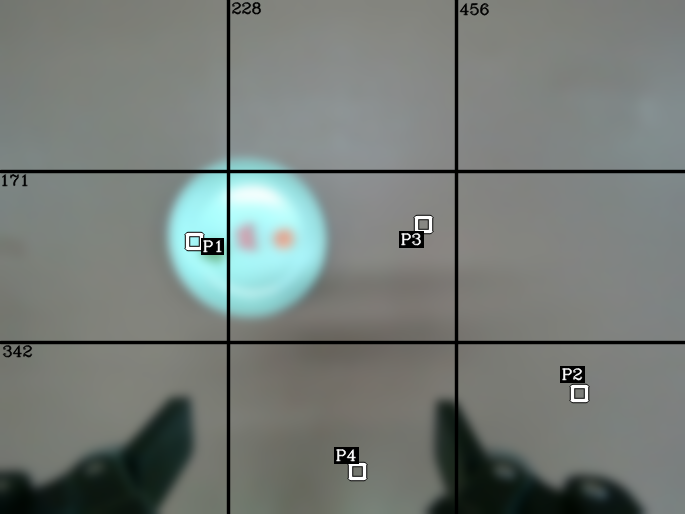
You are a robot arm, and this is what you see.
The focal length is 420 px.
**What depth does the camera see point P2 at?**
0.585 m.

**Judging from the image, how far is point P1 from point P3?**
0.300 m.

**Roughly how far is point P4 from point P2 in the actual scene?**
0.336 m.

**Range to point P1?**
0.536 m.

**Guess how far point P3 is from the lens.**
0.547 m.

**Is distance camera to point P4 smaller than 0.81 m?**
Yes.

